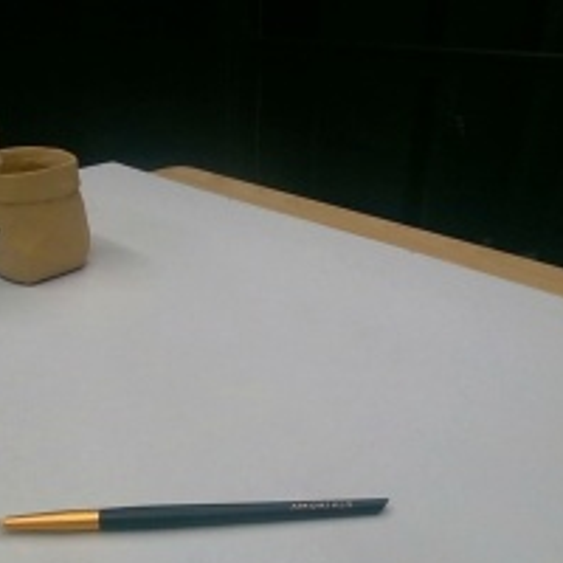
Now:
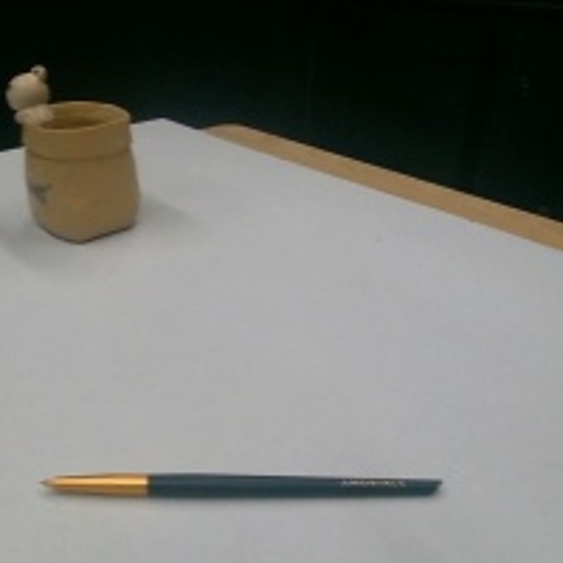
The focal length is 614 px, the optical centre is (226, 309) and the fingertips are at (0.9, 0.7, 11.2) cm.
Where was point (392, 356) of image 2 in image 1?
[343, 382]
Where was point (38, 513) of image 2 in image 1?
out of view
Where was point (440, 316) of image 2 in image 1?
[388, 342]
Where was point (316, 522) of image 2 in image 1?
[270, 546]
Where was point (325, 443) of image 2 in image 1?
[277, 469]
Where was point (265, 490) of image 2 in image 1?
[217, 518]
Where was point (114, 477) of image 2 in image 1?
[65, 513]
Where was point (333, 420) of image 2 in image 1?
[285, 447]
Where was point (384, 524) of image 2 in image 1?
[337, 545]
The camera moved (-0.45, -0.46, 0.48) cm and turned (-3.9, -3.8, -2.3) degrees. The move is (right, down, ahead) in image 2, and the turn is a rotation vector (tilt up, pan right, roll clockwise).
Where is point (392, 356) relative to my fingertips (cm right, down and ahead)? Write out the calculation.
Match in image 1: (343, 382)
Lens distortion: small
Without the rotation = (343, 382) rotated by (3.9, 3.8, 2.3) degrees = (383, 346)
Shift in y = 346 - 356 = -10 px
Pixels from centre = 346 - 309 = 37 px
Depth = (focal length * move down - pixels from centre * move ahead) / shift = (614 * (-0.46) - 37 * 0.48) / (-10) = (-282.44 - 17.76) / (-10) = -300.2 / (-10) = 30.0 cm
Right of the camera = (x - centre x) * depth / focal length = (392 - 226) * 30.0 / 614 = 8.1 cm
Down from the camera = (y - centre y) * depth / focal length = (356 - 309) * 30.0 / 614 = 2.3 cm
From the fingertips = (right, down, depth) - fingertips = (8.1, 2.3, 30.0) - (0.9, 0.7, 11.2) = (7.2, 1.6, 18.8) cm
If I closed now, would that point be between the fingertips? no
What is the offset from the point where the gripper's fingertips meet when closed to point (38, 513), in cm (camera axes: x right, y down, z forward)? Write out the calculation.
Match in image 1: out of view, so can't triangulate
Estimated depth: about 22.0 cm
Right of the camera = (x - centre x) * depth / focal length = (38 - 226) * 22.0 / 614 = -6.7 cm
Down from the camera = (y - centre y) * depth / focal length = (513 - 309) * 22.0 / 614 = 7.3 cm
From the fingertips = (right, down, depth) - fingertips = (-6.7, 7.3, 22.0) - (0.9, 0.7, 11.2) = (-7.6, 6.6, 10.8) cm
If I closed now, would that point be between the fingertips? no
